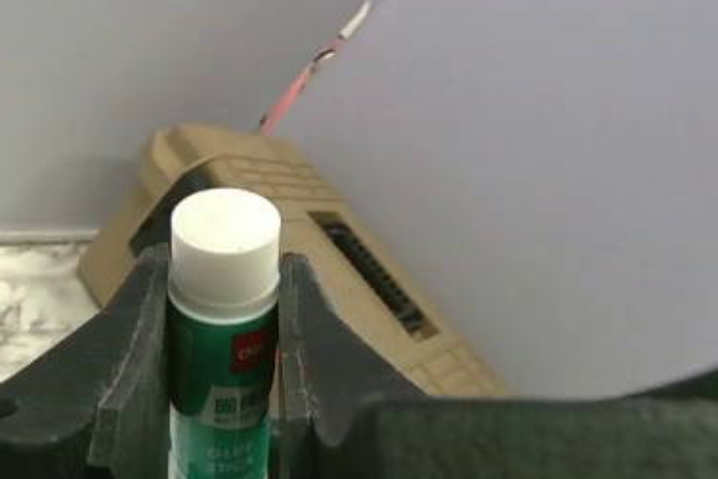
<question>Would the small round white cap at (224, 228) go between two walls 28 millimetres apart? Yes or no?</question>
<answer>Yes.</answer>
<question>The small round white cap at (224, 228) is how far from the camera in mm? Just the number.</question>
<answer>120</answer>
